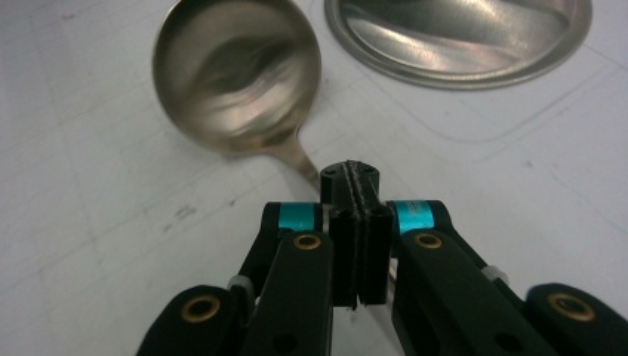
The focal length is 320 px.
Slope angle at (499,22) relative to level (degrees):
4
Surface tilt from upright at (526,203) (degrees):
90
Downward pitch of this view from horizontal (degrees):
61
